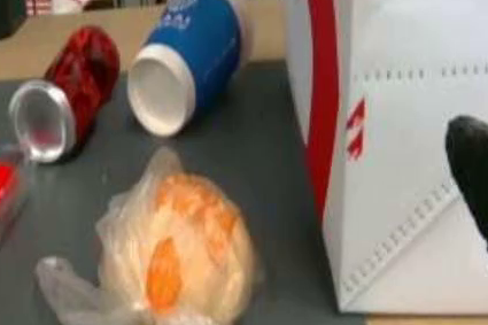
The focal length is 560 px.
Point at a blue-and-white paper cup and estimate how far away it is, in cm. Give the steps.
Pixel: (199, 43)
Endpoints: (151, 32), (232, 74)
Apparent span = √((232 − 151)² + (74 − 32)²) = 91 px
True span ≈ 8.2 cm
Depth = focal length × true span / apparent span = 560 × 8.2 / 91 = 50.5 cm
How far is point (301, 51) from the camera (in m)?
0.351
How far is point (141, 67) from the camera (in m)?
0.463
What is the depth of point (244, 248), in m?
0.276
